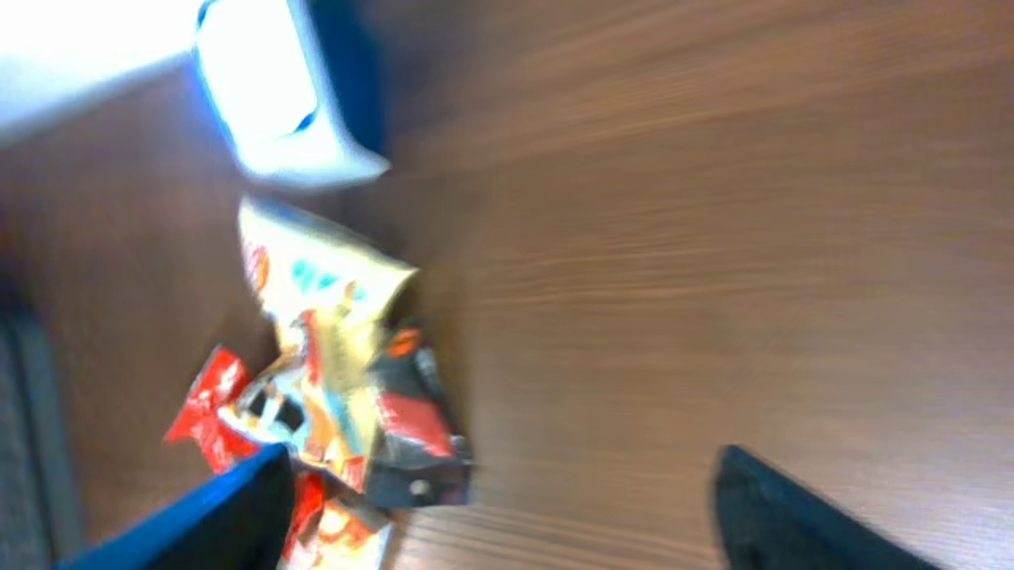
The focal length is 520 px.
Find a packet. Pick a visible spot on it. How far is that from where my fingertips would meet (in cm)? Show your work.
Where the fingertips would meet: at (501, 471), depth ≈ 9.5 cm
Packet: at (314, 268), depth ≈ 33.7 cm
Ahead = object depth − fingertip depth = 33.7 − 9.5 = 24.2 cm
Right of the fingertips ≈ -12.3 cm
Down from the fingertips ≈ -4.4 cm
Straight-line distance = √(ahead² + right² + down²) = √(24.2² + (-12.3)² + (-4.4)²) = 27.5 cm
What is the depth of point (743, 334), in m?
0.28
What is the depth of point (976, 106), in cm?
23.4
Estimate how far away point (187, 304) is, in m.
0.49
